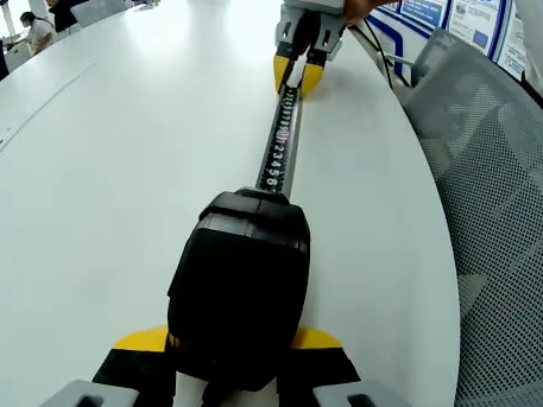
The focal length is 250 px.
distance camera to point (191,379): 11.3cm.
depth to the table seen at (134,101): 27.4cm.
